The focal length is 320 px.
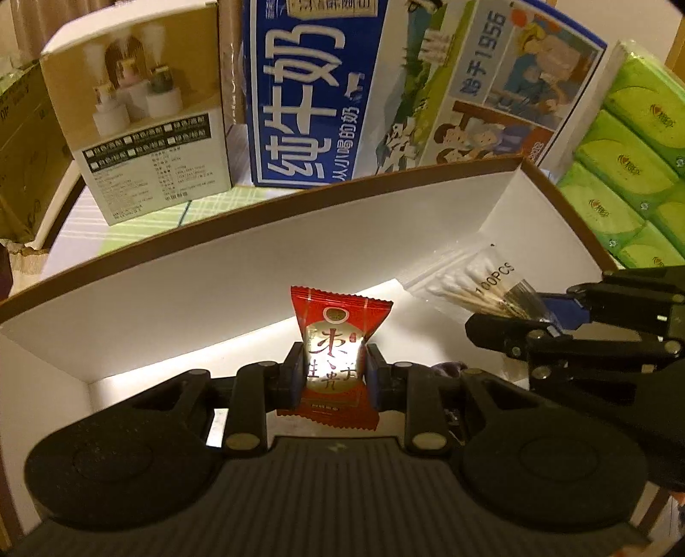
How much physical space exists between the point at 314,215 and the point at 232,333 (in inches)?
4.27

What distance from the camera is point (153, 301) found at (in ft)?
0.46

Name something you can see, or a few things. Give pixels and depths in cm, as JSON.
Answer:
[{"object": "small white-and-tan product box", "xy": [146, 116], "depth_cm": 18.4}, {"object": "blue-and-white milk carton case", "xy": [308, 94], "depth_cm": 21.1}]

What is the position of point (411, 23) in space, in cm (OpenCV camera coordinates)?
(5.0, -16.4, 16.0)

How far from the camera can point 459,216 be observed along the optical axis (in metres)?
0.21

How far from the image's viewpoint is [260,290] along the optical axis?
175 mm

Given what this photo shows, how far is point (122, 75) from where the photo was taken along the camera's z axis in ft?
0.49

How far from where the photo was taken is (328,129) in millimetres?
239

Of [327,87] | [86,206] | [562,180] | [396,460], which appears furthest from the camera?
[562,180]

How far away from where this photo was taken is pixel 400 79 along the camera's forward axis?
0.20 m

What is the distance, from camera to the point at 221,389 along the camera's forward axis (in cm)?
9.1

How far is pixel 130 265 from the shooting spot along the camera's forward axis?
0.11 m

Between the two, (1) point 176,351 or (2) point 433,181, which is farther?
(1) point 176,351

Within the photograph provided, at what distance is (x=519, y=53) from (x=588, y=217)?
0.840 ft

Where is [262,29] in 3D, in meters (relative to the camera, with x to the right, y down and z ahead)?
(-0.049, -0.160, 0.162)

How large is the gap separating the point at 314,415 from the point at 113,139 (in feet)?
0.77

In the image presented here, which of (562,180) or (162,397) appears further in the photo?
(562,180)

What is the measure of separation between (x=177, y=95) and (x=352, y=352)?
20.9 cm
